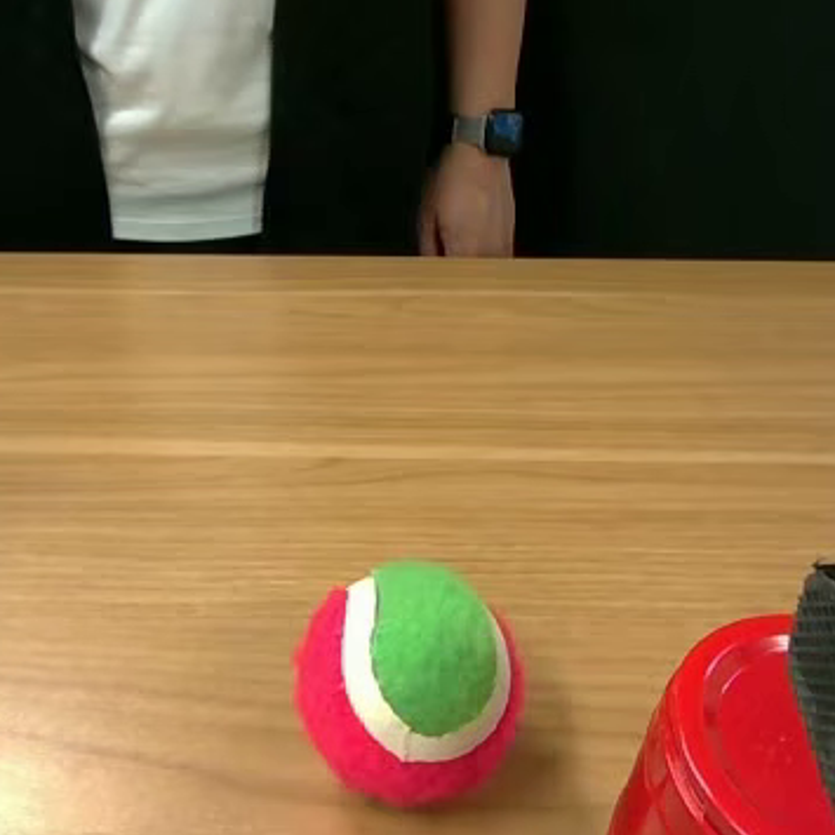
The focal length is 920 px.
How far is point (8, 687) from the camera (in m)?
0.311
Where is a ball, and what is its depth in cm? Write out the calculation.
Location: (408, 673)
Endpoints: (358, 581), (463, 791)
Span in pixels = √((463 - 358)² + (791 - 581)²) = 235 px
True span ≈ 6.2 cm
Depth = focal length · true span / span in pixels = 920 · 6.2 / 235 = 24.3 cm
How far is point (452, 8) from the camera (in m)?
0.696
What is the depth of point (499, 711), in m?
0.251
